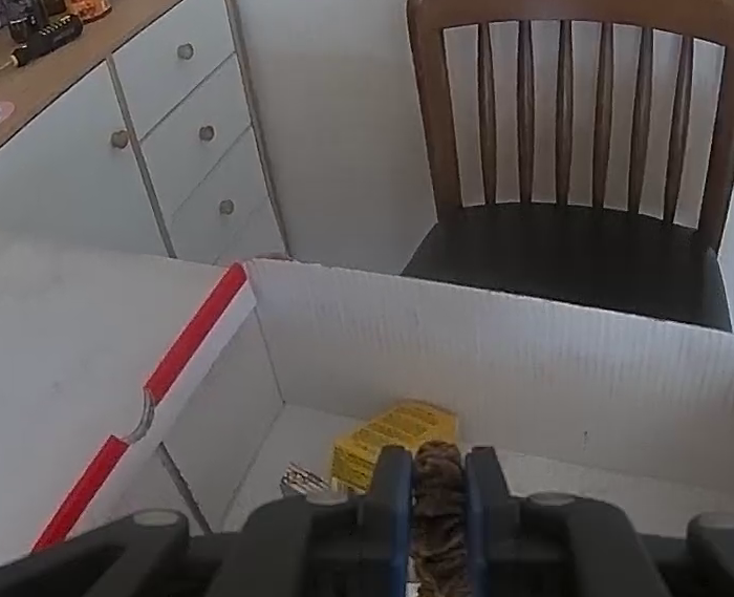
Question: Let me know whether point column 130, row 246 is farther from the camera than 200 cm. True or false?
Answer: false

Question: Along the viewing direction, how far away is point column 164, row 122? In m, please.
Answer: 1.041

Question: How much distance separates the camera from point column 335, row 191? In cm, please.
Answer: 135.3

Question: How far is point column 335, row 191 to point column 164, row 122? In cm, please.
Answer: 39.0

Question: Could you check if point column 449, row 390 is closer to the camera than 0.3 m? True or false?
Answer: false

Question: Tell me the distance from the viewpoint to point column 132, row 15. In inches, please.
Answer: 38.8

